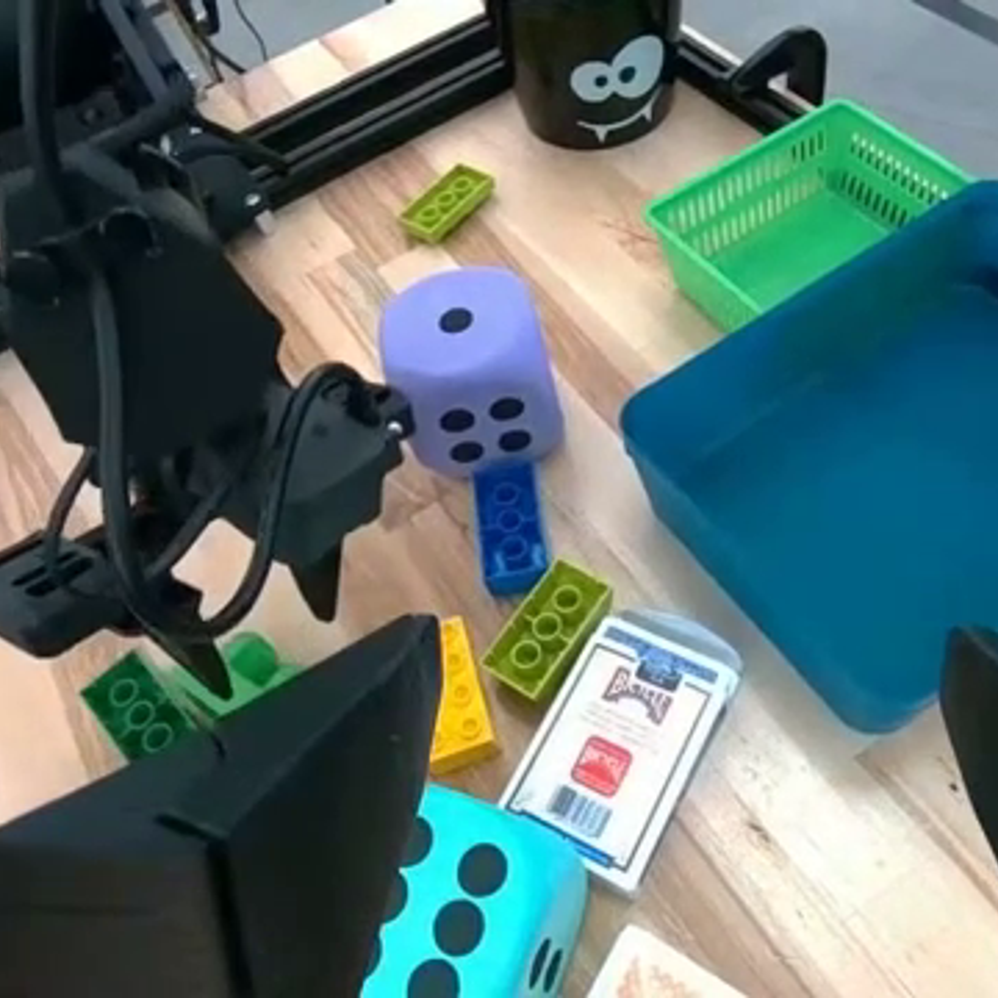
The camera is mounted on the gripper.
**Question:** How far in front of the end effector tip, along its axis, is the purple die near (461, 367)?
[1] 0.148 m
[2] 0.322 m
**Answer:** [2]

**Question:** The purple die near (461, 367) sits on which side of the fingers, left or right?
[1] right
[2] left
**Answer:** [2]

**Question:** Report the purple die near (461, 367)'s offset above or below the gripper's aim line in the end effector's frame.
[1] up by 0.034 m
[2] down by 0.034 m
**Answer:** [2]

